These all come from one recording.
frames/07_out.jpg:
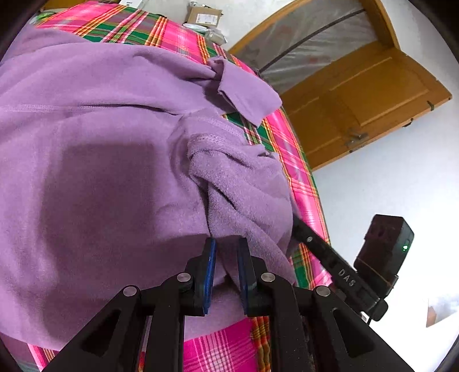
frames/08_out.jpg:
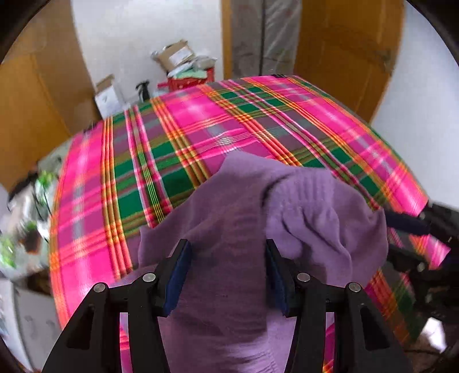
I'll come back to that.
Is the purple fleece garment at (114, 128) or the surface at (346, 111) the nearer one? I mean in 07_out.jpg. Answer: the purple fleece garment at (114, 128)
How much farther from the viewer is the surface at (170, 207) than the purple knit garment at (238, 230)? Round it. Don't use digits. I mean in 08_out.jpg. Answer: four inches
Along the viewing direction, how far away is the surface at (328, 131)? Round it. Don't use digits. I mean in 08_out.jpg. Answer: twelve inches
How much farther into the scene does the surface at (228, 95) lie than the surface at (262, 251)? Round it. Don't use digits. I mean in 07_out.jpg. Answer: three inches
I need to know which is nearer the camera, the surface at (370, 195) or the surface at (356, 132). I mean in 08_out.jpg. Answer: the surface at (370, 195)
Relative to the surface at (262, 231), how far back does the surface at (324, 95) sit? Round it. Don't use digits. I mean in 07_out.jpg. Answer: forty-six inches
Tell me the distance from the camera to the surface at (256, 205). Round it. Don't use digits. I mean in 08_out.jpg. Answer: five inches
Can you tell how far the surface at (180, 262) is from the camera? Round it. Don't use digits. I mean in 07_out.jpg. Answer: four inches
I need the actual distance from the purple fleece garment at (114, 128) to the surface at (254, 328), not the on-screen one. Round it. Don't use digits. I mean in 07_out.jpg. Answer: nine inches
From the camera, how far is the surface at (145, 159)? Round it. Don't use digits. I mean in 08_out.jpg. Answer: eleven inches
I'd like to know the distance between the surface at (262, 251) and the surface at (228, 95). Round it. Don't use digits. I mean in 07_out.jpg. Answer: seven inches
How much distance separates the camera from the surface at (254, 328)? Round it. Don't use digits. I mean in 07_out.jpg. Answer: five inches
